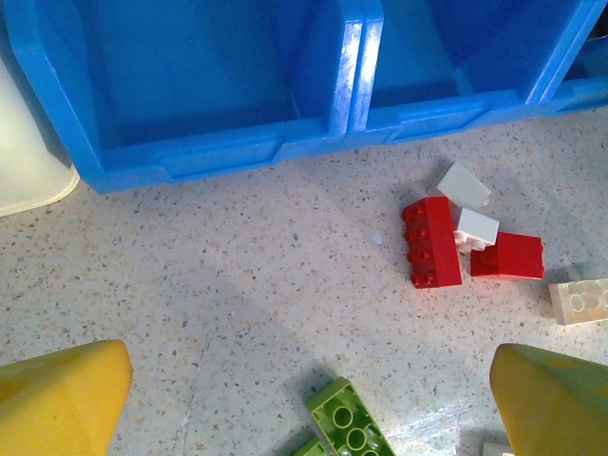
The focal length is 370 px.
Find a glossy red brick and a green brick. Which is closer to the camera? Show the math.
Glossy red brick: at (429, 232), depth ≈ 25.8 cm
Green brick: at (349, 427), depth ≈ 22.7 cm
Compare the depths: 22.7 < 25.8
Closer to the camera: green brick
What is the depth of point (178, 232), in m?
0.250
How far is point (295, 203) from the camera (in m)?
0.272
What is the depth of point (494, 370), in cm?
9.2
